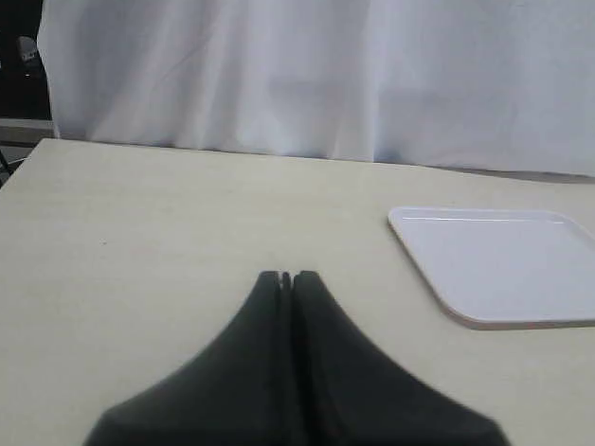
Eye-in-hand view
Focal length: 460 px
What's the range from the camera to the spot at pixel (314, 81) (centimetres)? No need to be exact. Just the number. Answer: 66
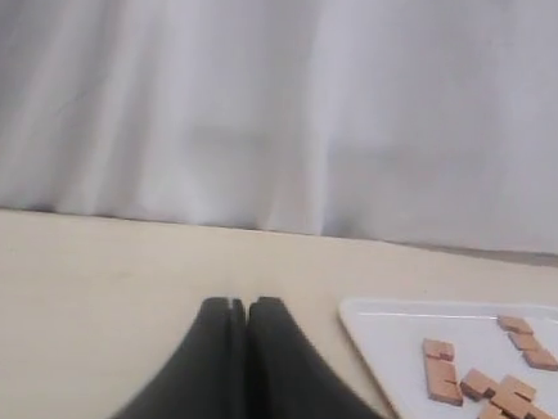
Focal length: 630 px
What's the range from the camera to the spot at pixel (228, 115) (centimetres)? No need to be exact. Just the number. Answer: 68
